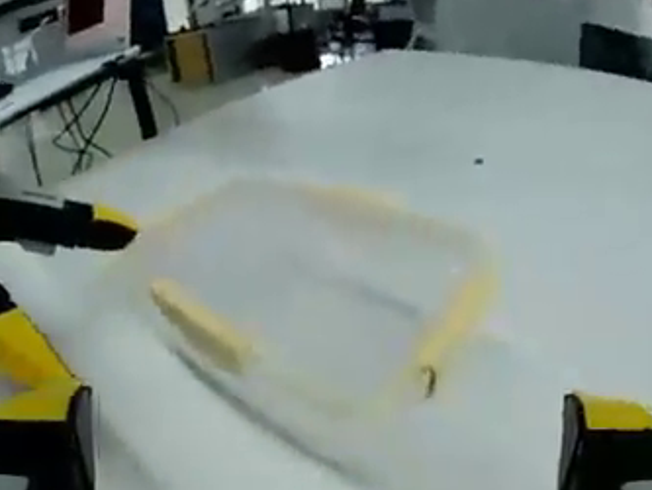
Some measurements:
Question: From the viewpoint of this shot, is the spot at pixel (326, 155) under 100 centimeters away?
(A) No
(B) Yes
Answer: (B)

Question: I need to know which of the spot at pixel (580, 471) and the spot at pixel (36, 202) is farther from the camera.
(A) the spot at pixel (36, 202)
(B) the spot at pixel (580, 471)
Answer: (A)

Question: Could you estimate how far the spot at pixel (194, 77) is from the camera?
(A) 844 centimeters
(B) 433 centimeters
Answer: (B)

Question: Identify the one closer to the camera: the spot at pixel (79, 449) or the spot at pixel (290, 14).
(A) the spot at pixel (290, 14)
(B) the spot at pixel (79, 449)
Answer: (B)

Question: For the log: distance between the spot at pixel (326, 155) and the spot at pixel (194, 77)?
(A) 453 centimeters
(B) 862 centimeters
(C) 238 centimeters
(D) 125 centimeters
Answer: (A)

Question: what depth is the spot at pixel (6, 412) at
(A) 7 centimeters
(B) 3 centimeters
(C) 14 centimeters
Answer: (A)

